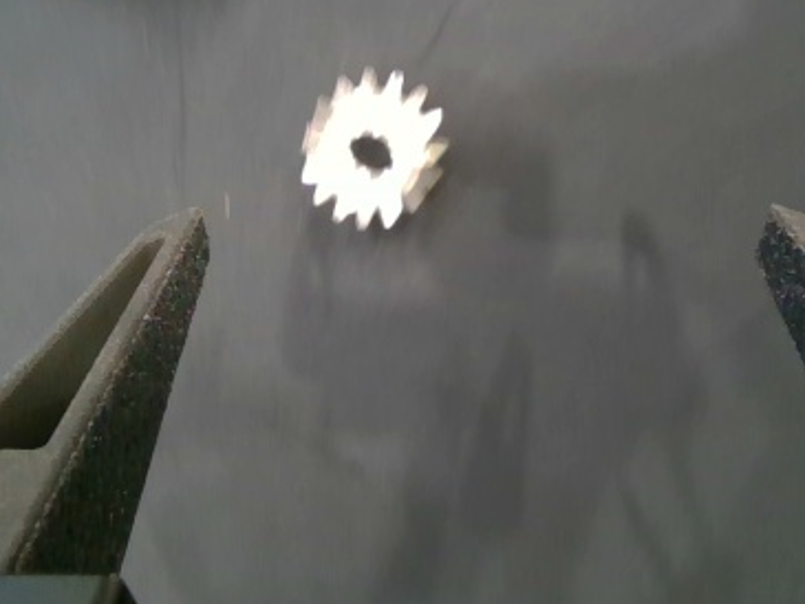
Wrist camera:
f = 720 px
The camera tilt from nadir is 13°.
